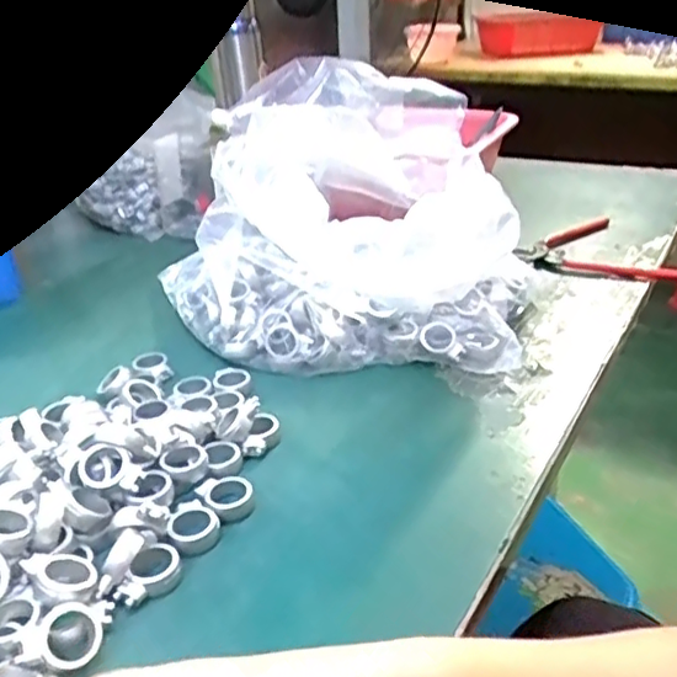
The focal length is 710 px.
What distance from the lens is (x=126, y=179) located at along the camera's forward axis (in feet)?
2.490

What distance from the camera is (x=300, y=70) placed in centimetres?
79.0

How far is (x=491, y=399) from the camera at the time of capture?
0.447 meters

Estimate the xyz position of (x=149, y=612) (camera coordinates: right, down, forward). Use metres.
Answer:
(-0.086, 0.124, 0.320)

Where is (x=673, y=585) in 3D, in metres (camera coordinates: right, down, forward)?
(0.612, 0.450, 1.290)

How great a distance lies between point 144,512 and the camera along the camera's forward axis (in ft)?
1.109

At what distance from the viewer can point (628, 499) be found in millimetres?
1346

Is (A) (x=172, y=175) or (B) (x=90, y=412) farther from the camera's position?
(A) (x=172, y=175)

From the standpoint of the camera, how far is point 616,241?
651 millimetres

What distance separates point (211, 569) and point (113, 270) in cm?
41.8

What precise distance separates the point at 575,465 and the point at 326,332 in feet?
3.405

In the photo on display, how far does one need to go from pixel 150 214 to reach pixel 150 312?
0.207 meters

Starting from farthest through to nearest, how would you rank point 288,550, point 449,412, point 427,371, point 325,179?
point 325,179
point 427,371
point 449,412
point 288,550

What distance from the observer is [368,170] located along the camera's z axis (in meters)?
0.612

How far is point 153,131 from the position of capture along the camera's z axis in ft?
2.531

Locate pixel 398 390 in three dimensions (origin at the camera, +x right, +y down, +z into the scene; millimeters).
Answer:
(40, 35, 470)

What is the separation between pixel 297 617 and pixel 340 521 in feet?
0.209

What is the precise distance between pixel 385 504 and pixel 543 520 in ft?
1.177

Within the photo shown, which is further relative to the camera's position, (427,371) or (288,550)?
(427,371)

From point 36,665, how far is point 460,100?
67.7 centimetres

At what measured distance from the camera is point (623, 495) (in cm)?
135.8

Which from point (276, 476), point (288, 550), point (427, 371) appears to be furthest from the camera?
point (427, 371)

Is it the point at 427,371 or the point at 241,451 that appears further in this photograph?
the point at 427,371
